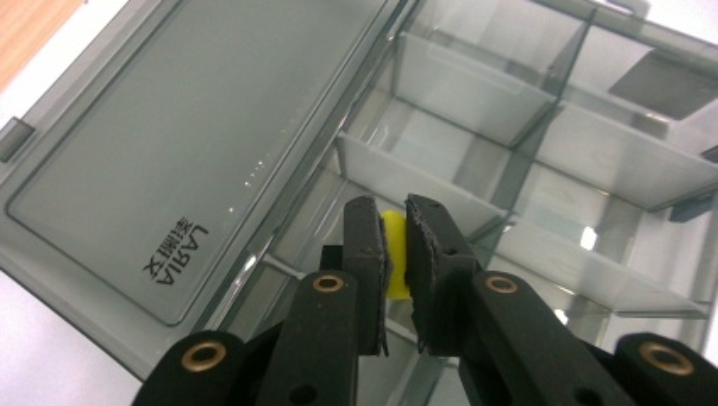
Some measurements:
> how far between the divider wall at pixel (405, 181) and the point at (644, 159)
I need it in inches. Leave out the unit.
3.5
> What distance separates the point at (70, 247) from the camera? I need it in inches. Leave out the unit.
6.3
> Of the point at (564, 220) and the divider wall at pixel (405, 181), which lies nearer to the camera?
divider wall at pixel (405, 181)
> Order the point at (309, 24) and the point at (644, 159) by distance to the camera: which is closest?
point at (644, 159)
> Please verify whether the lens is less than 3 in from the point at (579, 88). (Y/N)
N.
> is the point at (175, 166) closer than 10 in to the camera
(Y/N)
Y.
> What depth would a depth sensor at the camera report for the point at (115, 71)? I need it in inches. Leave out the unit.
7.4
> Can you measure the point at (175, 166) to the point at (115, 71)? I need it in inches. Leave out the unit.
2.6
